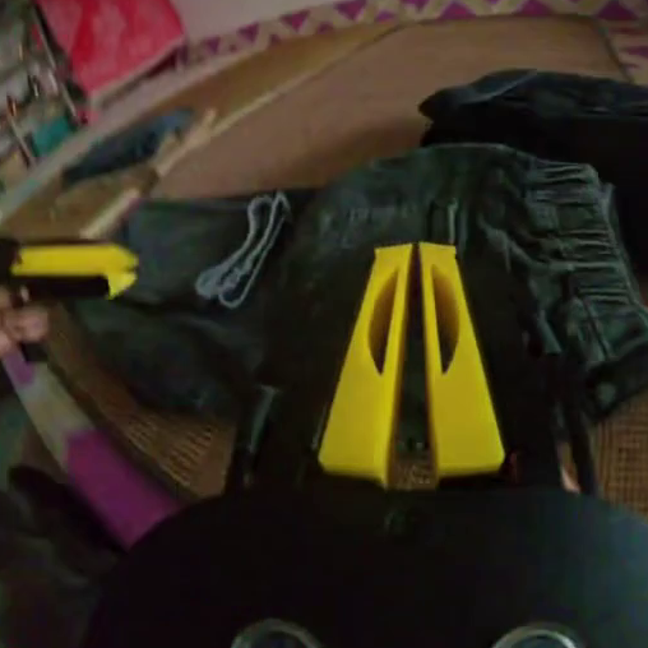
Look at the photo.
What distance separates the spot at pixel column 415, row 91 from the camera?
Roughly 82.6 centimetres.
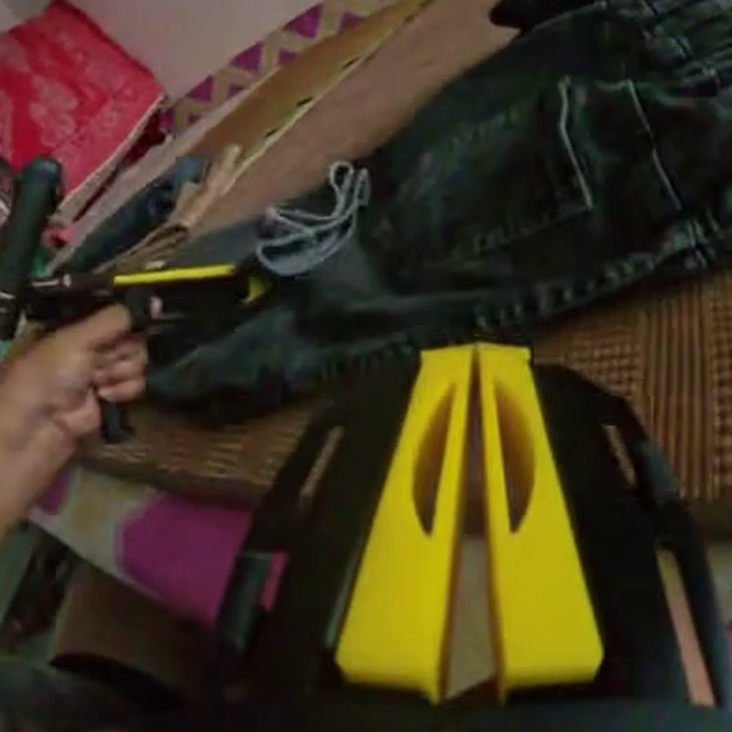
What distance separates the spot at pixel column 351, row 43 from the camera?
Roughly 191.3 centimetres.
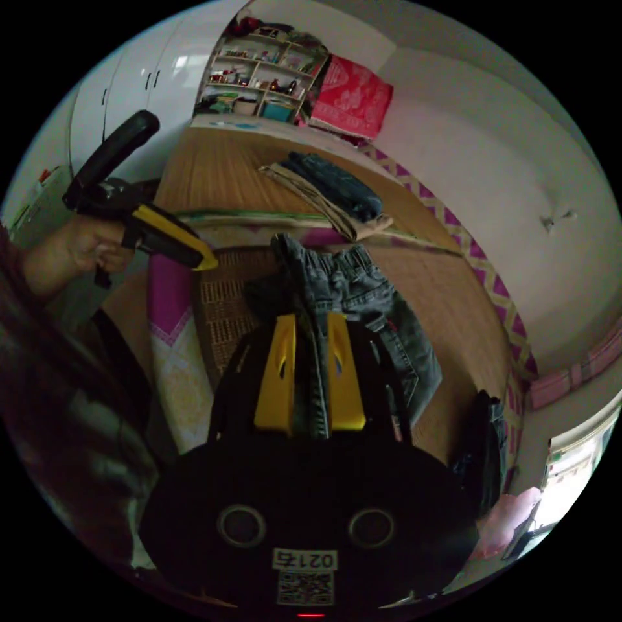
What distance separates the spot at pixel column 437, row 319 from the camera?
Roughly 61.8 centimetres.
